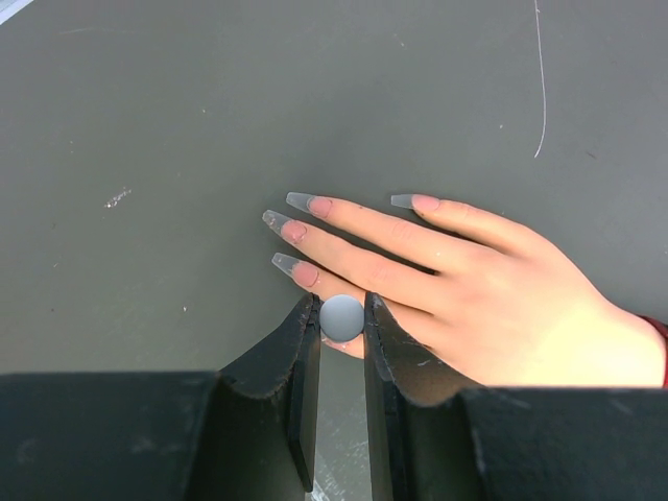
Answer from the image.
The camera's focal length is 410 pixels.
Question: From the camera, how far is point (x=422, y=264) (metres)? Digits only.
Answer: 0.191

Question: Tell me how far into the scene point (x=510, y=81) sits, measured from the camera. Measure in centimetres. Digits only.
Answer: 23.7

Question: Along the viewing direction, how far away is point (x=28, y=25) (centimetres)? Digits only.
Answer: 18.7

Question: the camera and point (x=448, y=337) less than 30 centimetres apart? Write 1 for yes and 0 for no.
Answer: 1

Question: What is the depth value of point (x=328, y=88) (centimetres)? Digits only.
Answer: 21.3

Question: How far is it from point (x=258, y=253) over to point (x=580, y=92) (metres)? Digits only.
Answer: 0.217

